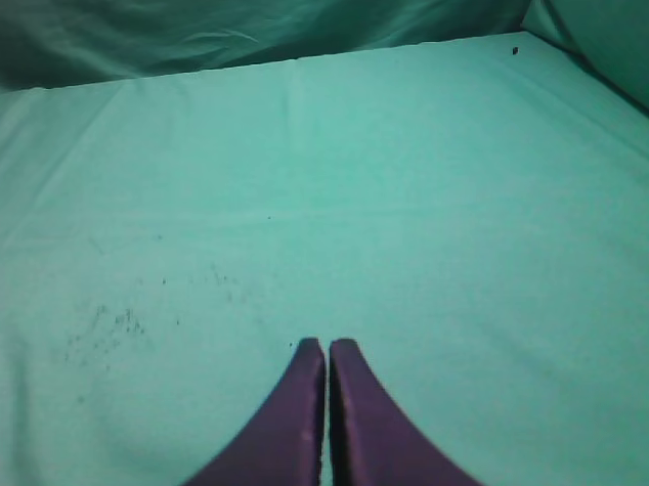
Estimate depth: the point at column 543, row 240. A rough figure will do.
13 inches
How much distance separates the camera from the point at column 637, row 304? A rough figure will do.
11 inches
depth check: the point at column 111, row 304 vs the point at column 382, row 42, which is farther
the point at column 382, row 42
Let me check the distance from the point at column 543, row 240 to the point at column 111, row 304. A rough figure will do.
11 inches
Need depth of the point at column 431, row 422 from the camera. A rough figure will do.
10 inches
